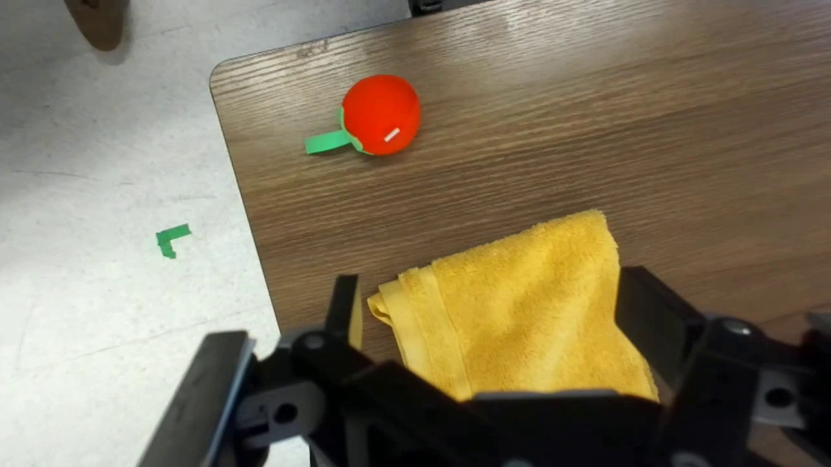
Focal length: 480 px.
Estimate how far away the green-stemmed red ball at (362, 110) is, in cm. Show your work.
Physical span ~ 4.6 cm
Edge pixels: (361, 152), (364, 79)
Span in pixels = sqrt((364 - 361)**2 + (152 - 79)**2) = 73 px
Depth = focal length * physical span / span in pixels = 480 * 4.6 / 73 = 30.2 cm
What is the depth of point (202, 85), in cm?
97.0
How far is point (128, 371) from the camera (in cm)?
103.0
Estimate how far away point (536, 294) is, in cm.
34.2
